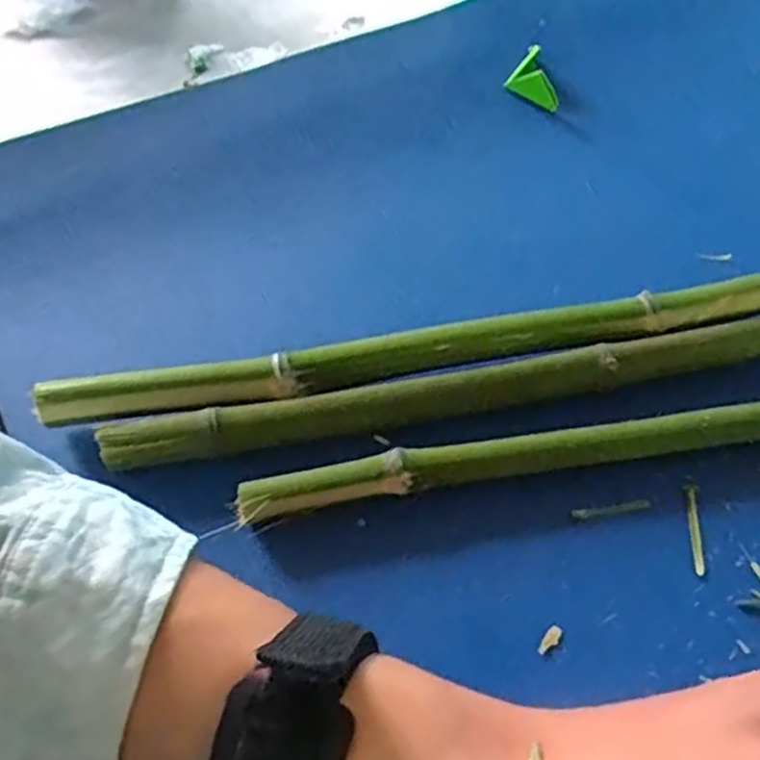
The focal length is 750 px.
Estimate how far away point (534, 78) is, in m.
0.484
